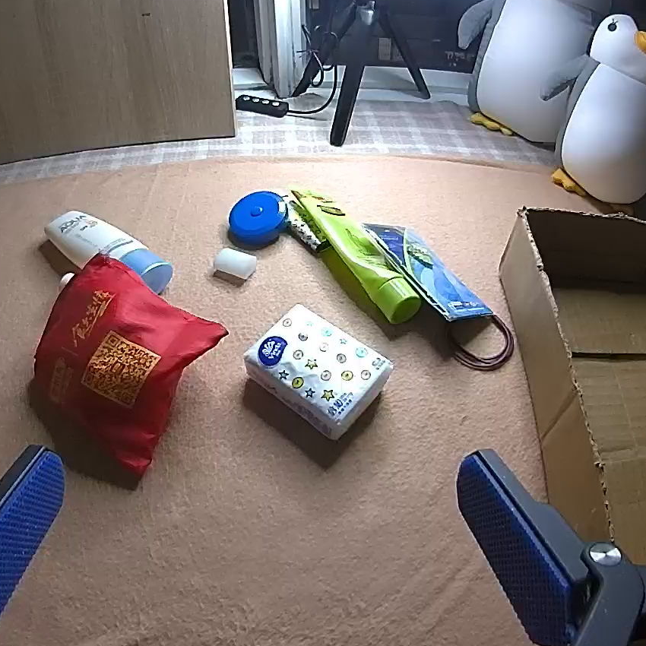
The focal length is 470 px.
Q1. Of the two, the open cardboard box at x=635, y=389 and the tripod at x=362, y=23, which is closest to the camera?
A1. The open cardboard box.

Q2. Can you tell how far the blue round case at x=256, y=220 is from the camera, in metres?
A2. Approximately 0.371 metres.

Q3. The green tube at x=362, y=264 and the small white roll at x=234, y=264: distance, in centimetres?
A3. Approximately 9.5 centimetres.

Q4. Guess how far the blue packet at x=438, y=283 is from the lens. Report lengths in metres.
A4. Approximately 0.312 metres.

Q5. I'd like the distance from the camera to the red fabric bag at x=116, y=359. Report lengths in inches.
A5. Approximately 10.0 inches.

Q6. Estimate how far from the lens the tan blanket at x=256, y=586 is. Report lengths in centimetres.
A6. Approximately 21.6 centimetres.

